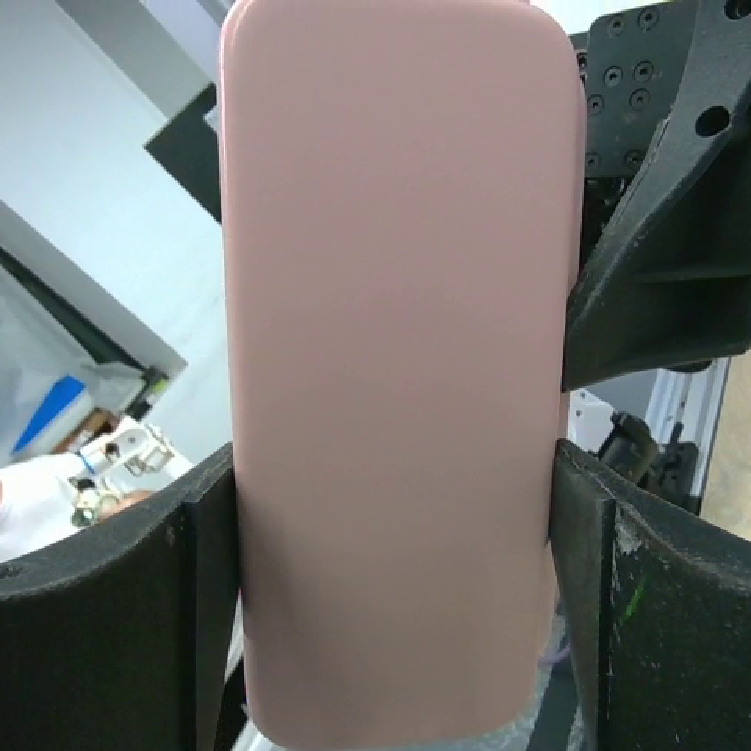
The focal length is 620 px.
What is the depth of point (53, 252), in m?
2.42
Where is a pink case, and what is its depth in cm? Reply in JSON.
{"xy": [402, 136], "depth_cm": 10.4}
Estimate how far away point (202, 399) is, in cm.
266.7
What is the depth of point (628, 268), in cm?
14.7
